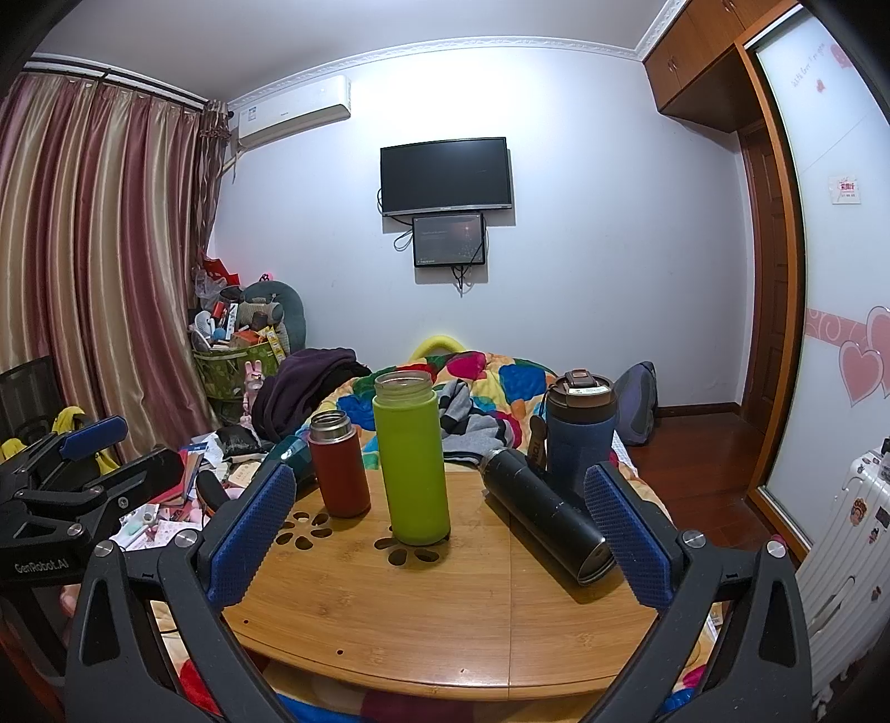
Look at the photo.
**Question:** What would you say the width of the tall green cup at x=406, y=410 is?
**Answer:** ~6.0 cm

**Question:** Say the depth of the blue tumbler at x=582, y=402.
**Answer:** ~32.8 cm

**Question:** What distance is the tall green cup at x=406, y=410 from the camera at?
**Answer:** ~30.4 cm

